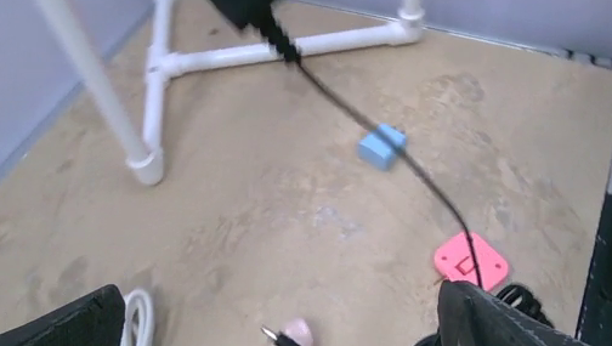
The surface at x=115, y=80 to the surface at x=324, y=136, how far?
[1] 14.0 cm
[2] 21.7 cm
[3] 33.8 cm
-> 3
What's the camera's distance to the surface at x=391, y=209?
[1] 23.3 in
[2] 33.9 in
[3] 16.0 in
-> 1
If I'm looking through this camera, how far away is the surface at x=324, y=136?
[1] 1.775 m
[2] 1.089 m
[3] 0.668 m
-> 3
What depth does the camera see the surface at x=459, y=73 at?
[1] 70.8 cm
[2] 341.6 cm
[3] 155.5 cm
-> 1
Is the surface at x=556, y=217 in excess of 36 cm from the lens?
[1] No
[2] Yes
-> 2
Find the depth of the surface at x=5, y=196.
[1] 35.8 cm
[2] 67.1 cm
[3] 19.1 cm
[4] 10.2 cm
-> 2
